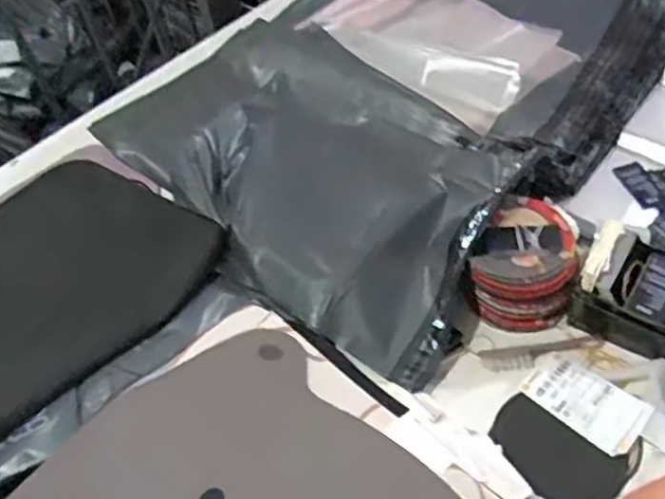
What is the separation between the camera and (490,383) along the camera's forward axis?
0.825 m

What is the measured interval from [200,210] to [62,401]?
0.316 m

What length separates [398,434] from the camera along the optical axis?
2.445ft

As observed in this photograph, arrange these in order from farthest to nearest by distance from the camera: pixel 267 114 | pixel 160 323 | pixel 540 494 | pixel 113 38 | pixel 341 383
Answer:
pixel 113 38
pixel 267 114
pixel 160 323
pixel 341 383
pixel 540 494

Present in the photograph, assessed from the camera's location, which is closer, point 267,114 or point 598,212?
point 598,212

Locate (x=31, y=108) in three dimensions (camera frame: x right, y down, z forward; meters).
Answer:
(-0.928, -0.435, 2.125)

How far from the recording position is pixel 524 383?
816 millimetres

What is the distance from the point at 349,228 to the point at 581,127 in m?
0.395

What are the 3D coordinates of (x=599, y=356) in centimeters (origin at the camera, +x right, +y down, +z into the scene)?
(33.1, 13.3, 84.5)

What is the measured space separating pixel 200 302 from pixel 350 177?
0.286 meters

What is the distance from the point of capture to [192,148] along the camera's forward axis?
3.386ft

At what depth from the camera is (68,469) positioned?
3.046 ft

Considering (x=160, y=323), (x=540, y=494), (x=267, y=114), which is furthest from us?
(x=267, y=114)

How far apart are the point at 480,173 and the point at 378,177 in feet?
0.495

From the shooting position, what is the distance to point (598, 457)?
742 millimetres

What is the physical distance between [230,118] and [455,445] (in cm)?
67.8

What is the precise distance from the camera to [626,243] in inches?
32.12

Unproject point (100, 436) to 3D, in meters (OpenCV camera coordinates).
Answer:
(-0.317, 0.255, 0.934)

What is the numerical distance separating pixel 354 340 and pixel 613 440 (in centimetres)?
32.1

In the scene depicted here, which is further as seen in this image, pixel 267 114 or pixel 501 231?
pixel 267 114

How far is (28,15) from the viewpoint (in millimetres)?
2301

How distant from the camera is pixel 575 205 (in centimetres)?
100.3
